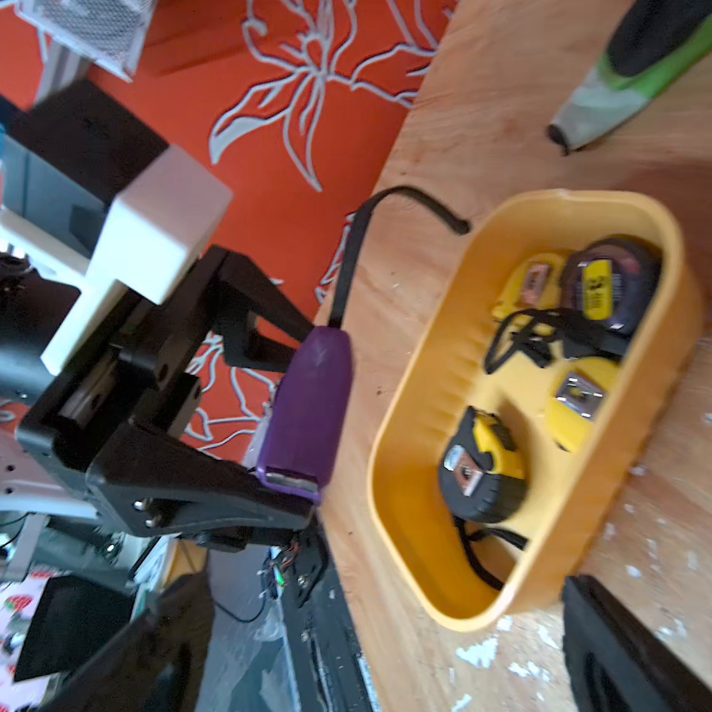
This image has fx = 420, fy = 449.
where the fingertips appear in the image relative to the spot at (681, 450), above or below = below
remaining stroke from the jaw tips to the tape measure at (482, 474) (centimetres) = 15.9
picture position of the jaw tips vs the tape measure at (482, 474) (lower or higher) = lower
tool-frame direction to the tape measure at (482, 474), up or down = down
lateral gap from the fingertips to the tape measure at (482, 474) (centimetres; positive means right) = +5.8
